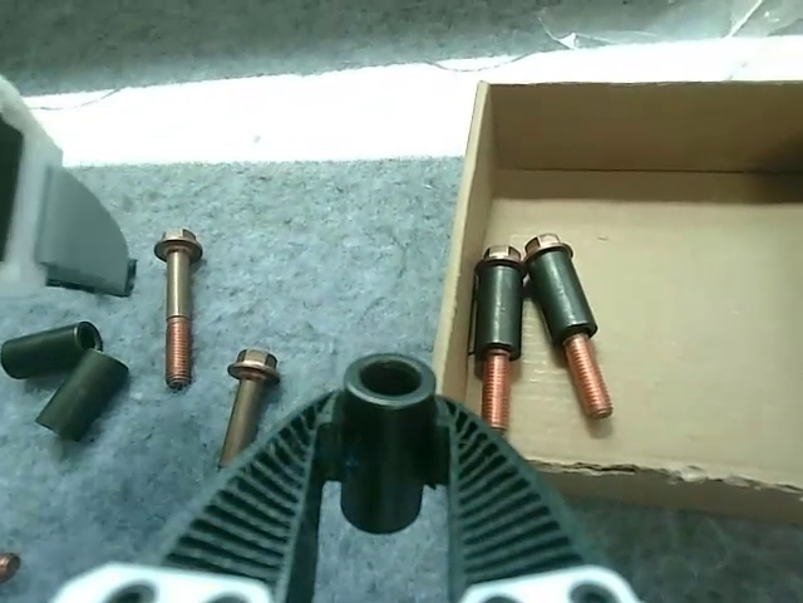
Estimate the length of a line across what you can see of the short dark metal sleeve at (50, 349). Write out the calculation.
True size ~ 1.8 cm
Endpoints: (46, 330), (56, 371)
Size in the image = sqrt((56 - 46)**2 + (371 - 330)**2) = 42 px
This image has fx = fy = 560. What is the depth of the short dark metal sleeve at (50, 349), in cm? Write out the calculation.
Distance = focal length * true size / size in the image = 560 * 1.8 / 42 = 24.0 cm
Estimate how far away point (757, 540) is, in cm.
18.1
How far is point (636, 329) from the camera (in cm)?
22.3
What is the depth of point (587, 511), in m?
0.19
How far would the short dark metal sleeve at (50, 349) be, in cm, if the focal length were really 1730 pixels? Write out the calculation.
Distance = focal length * true size / size in the image = 1730 * 1.8 / 42 = 74.1 cm
